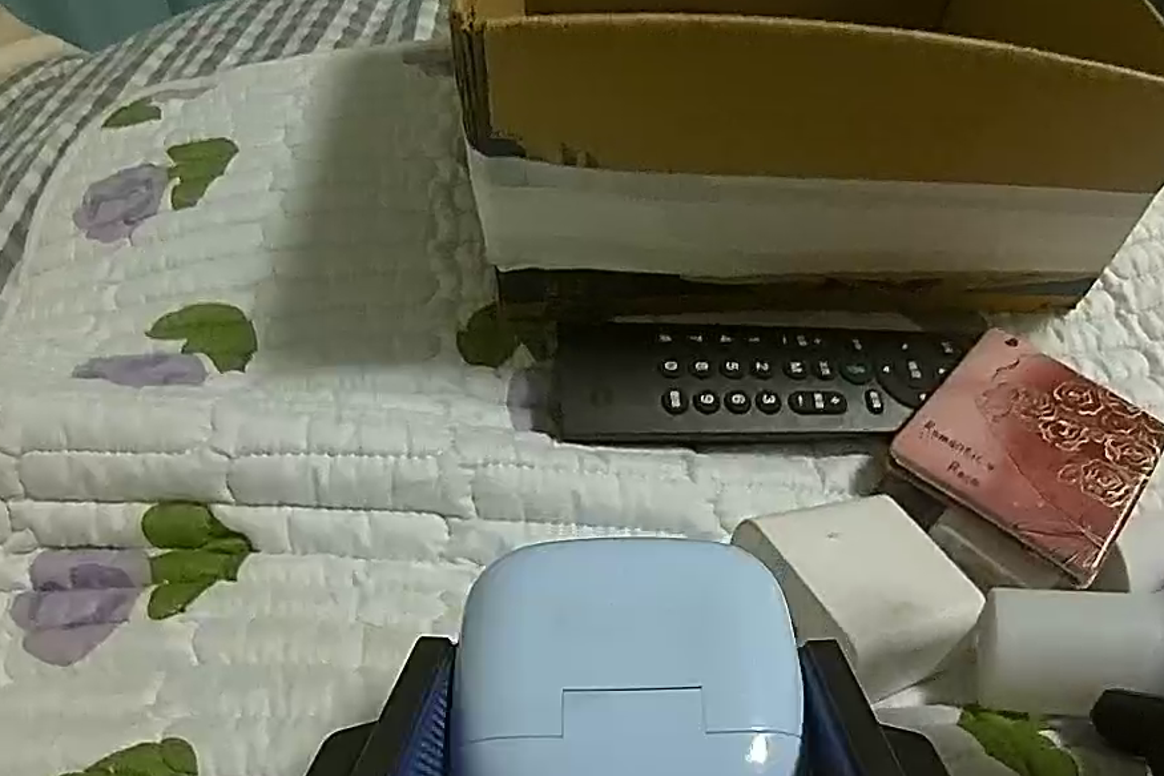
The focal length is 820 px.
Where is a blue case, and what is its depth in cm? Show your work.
Pixel: (631, 700)
Edges: (451, 701), (804, 701)
Size in the image = 804 − 451 = 353 px
Actual size ≈ 4.4 cm
Distance = focal length × actual size ÷ size in the image = 820 × 4.4 ÷ 353 = 10.2 cm
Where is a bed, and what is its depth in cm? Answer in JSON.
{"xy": [338, 474], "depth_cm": 19.6}
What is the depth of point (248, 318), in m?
0.247
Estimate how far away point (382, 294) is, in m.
0.257
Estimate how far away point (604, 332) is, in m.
0.240
